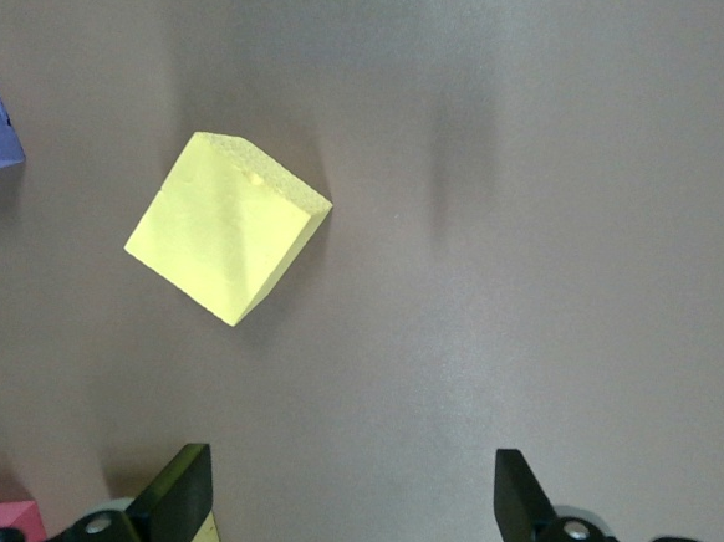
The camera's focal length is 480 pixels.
Vertical direction from the gripper axis to the pink block at 16,515 in wrist view - down
left or right from the jaws to the placed yellow block at 229,218 - left
delta to the purple block at 3,149 (gripper frame) - left: 190 mm, up: 128 mm and forward: 97 mm
sideways move to the pink block at 16,515 - left: 230 mm
gripper-frame vertical shift to the placed yellow block at 229,218 - up: 89 mm
